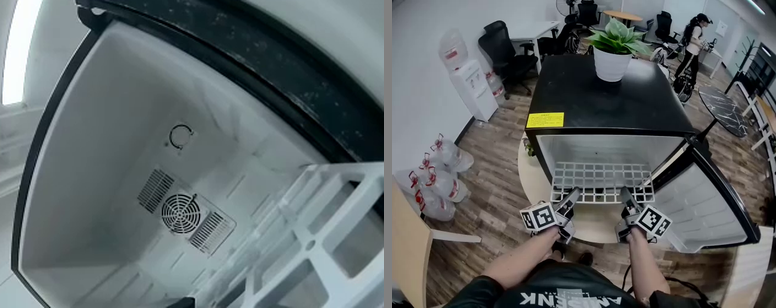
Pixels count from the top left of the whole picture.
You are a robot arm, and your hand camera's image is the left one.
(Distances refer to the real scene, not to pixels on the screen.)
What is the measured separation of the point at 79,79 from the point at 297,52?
198mm

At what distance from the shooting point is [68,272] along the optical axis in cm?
26.3

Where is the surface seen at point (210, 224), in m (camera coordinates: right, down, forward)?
(0.034, 0.139, 0.347)

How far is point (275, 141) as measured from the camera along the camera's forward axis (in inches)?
6.16

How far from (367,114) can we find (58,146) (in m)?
0.273

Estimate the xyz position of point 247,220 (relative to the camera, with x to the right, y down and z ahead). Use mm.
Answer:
(106, 126, 331)

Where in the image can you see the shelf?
(331,270)

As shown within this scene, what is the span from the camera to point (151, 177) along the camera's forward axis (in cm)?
38.3

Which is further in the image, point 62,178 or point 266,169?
point 266,169

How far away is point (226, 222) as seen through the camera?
0.340 m

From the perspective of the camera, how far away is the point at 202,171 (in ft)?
1.170

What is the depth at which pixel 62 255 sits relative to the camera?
285 mm

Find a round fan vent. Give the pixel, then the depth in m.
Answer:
(181, 215), 0.361 m

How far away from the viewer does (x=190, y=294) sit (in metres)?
0.344

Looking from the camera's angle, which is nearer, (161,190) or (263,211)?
(263,211)

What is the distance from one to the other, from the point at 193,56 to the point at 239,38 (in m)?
0.073

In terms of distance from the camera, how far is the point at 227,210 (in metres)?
0.341

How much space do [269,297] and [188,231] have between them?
0.320m

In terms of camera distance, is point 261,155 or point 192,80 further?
point 261,155
